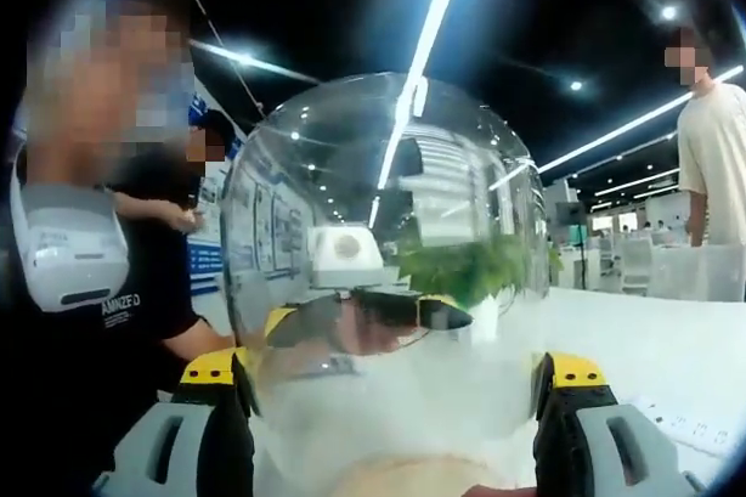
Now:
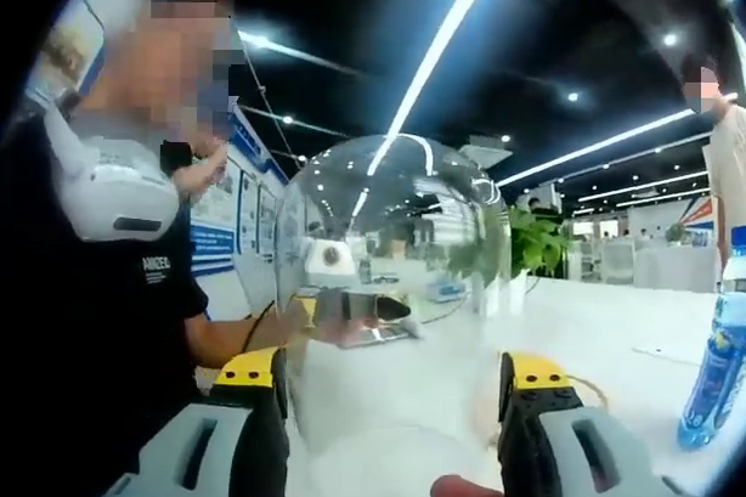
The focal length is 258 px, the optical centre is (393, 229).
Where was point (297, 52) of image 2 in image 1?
[288, 71]
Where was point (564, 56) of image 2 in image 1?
[561, 42]
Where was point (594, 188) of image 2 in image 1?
[610, 182]
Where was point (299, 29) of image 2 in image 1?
[285, 44]
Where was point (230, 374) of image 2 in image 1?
on the gripper
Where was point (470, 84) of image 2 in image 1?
[468, 83]
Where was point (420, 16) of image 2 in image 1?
[404, 17]
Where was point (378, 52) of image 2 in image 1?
[368, 59]
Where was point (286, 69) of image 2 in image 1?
[280, 86]
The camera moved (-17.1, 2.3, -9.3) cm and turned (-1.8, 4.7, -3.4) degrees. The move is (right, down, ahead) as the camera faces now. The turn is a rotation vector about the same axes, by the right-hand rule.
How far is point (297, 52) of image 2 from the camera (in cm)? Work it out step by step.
Same point in image 1: (288, 71)
Lens distortion: too large to triangulate
Depth: about 211.1 cm
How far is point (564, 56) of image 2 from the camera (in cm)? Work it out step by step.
Same point in image 1: (561, 42)
Lens distortion: too large to triangulate
Depth: about 181.6 cm
